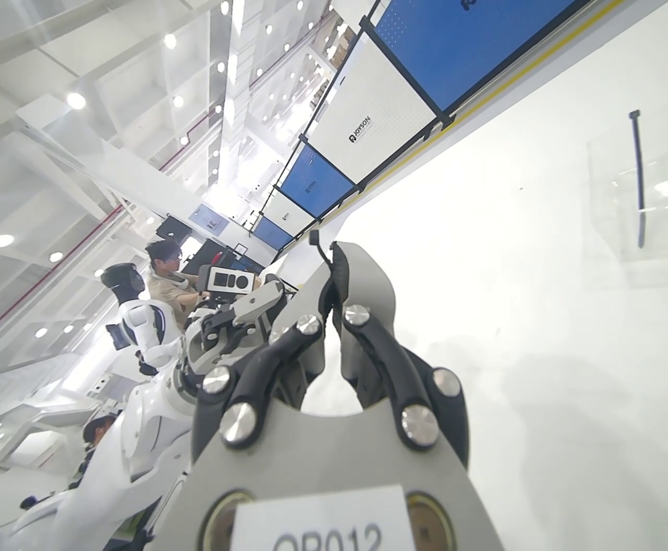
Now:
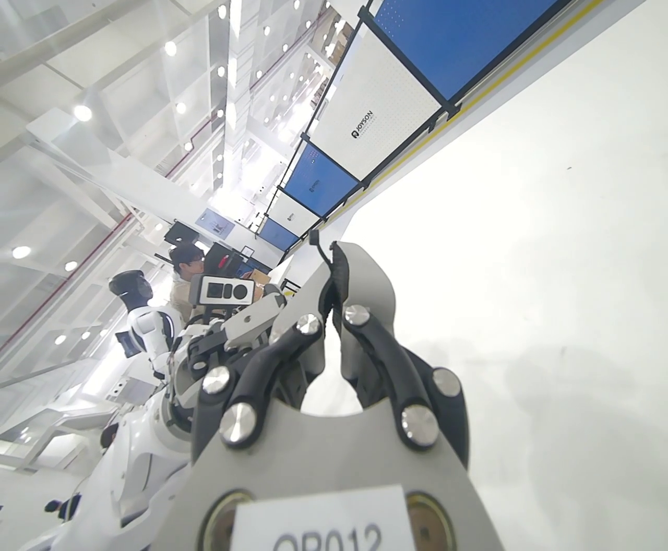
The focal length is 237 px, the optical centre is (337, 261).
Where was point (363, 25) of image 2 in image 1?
[364, 33]
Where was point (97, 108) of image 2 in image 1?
[91, 97]
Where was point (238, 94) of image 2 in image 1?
[237, 91]
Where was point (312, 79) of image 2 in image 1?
[313, 80]
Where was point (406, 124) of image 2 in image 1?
[403, 131]
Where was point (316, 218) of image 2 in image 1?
[311, 218]
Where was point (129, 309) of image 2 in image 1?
[120, 301]
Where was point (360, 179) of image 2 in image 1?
[356, 183]
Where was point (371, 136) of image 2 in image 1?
[368, 141]
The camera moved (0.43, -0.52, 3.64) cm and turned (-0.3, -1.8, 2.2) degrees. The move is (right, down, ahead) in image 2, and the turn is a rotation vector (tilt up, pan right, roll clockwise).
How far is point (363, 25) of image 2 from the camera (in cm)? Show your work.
Match in image 1: (364, 33)
Lens distortion: small
With the camera's turn undone = (364, 33) rotated by (0.3, 1.8, -2.2) degrees = (363, 29)
Parallax in y = 29 - 25 = 4 px, too small to triangulate
Depth by eye ~ 185.1 cm
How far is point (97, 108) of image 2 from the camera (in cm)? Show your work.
Match in image 1: (91, 97)
Lens distortion: too large to triangulate
Depth by eye ~ 414.1 cm
